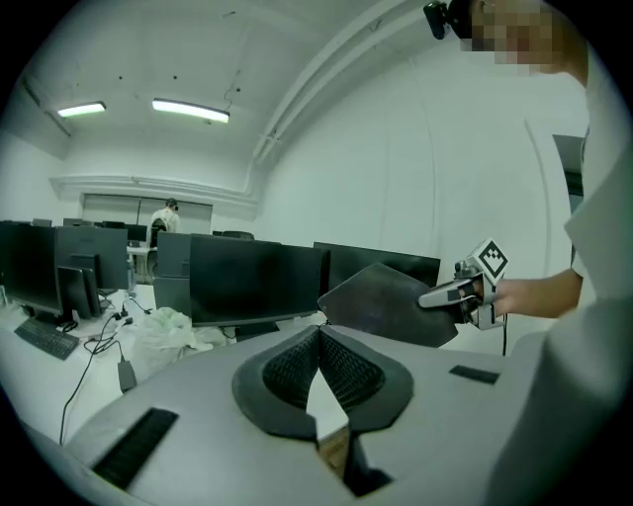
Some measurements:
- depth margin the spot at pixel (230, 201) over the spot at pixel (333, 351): 278.3 cm
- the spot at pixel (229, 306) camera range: 49.0 cm
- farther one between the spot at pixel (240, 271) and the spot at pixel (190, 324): the spot at pixel (240, 271)
